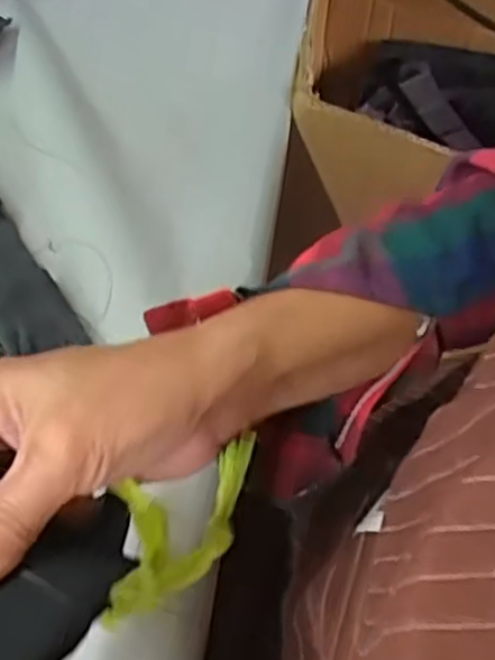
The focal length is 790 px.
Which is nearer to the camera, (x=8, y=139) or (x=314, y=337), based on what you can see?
(x=314, y=337)

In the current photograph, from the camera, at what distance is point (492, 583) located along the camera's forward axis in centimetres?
21.1

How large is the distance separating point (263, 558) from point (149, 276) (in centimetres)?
17.3

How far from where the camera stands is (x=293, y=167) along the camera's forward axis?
1.751 ft

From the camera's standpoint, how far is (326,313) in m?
0.31

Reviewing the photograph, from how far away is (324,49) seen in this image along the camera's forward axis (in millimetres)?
1010

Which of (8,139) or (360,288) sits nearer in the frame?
(360,288)

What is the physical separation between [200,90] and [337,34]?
1.741 ft

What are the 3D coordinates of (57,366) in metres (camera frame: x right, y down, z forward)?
(-0.066, 0.012, 0.272)

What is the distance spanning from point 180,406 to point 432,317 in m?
0.12

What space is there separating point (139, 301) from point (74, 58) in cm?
18.5

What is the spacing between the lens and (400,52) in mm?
1010

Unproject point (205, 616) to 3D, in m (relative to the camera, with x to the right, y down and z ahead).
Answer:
(-0.021, 0.136, 0.396)

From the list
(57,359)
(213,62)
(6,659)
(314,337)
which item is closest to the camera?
(6,659)

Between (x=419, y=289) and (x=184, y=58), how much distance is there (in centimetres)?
28.8

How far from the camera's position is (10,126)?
0.49 metres

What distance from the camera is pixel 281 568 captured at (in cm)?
46.3

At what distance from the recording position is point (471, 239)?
33.0cm

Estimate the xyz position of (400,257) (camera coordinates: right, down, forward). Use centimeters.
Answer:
(6.3, -3.1, 32.8)

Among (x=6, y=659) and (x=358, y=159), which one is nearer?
(x=6, y=659)

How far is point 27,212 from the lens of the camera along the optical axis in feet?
1.54

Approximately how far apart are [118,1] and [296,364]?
36.1cm

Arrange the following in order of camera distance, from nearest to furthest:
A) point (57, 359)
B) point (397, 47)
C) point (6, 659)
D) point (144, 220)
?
point (6, 659)
point (57, 359)
point (144, 220)
point (397, 47)
